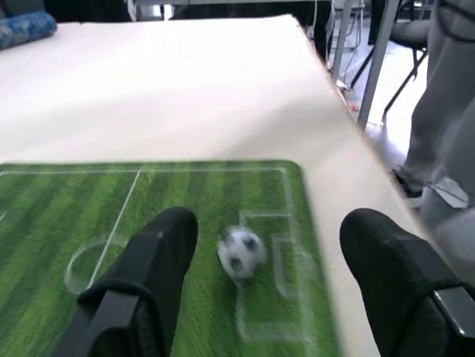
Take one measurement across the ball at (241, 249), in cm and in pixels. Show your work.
Actual span ~ 2.4 cm
Edge pixels: (223, 268), (256, 235)
Span in pixels = sqrt((256 - 223)**2 + (268 - 235)**2) = 47 px
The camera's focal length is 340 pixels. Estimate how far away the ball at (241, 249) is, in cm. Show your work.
Distance from the camera = focal length * actual span / span in pixels = 340 * 2.4 / 47 = 17.4 cm
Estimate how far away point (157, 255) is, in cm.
7.3
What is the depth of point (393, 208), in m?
0.208
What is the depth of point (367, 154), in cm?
25.7
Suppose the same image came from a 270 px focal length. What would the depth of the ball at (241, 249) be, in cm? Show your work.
Distance from the camera = focal length * actual span / span in pixels = 270 * 2.4 / 47 = 13.8 cm
